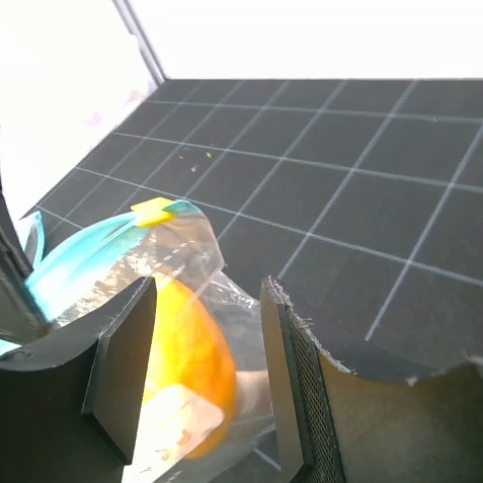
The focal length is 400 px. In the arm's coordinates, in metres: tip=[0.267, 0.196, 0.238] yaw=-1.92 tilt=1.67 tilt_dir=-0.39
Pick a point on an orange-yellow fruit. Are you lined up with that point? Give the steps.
Orange-yellow fruit: at (190, 356)
Where the gripper would land if lowered vertically: (324, 465)
Error right in the picture ≈ -0.022 m
Error up in the picture ≈ -0.006 m, ignoring height (the point only appears above the landing spot because of the viewpoint)
Picture right, in the arm's axes = (cos(yaw), sin(yaw)) = (cos(-1.92), sin(-1.92)) = (-0.342, -0.940)
Picture up, in the arm's axes = (-sin(yaw), cos(yaw)) = (0.940, -0.342)
Move = error right × picture right + error up × picture up = -0.022 × (-0.342, -0.940) + (-0.006) × (0.940, -0.342) = (0.002, 0.023) m
Goal = tip + move = (0.267, 0.196) + (0.002, 0.023) = (0.269, 0.219) m
Length of the move = √(0.002² + 0.023²) = 0.023 m
Lined up (within 0.02 m)? 0.023 ≥ 0.02, so no
